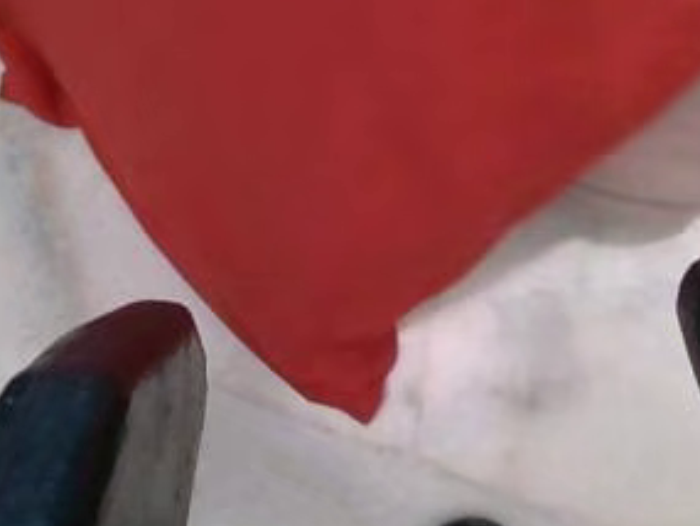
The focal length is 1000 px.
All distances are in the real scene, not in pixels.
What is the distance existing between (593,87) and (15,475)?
0.882ft

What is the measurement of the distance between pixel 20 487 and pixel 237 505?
0.63 m

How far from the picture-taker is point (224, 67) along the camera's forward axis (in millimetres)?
368

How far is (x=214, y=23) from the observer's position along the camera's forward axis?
353 mm

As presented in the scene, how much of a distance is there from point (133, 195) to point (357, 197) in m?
0.28

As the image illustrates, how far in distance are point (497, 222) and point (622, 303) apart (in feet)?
0.89

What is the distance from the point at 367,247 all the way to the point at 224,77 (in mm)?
96

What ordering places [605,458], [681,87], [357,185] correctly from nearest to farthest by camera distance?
[681,87] → [357,185] → [605,458]

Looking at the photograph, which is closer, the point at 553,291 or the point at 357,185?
the point at 357,185

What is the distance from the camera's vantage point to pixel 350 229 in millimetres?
411

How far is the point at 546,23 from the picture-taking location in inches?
11.02

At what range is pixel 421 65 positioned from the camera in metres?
0.30

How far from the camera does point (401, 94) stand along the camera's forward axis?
1.054ft

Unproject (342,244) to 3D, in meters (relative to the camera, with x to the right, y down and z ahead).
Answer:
(-0.004, -0.008, 0.424)

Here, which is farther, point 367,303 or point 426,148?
point 367,303

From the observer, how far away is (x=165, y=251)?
2.212ft

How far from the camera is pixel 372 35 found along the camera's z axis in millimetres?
305

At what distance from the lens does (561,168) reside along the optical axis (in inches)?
13.88

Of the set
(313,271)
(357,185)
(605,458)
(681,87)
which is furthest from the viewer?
(605,458)

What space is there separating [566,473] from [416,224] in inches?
11.92

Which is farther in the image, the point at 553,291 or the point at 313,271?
the point at 553,291

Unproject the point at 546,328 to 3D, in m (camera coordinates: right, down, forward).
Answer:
(0.125, 0.041, 0.641)

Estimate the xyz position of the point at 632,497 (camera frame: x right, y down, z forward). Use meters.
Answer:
(0.177, 0.147, 0.627)
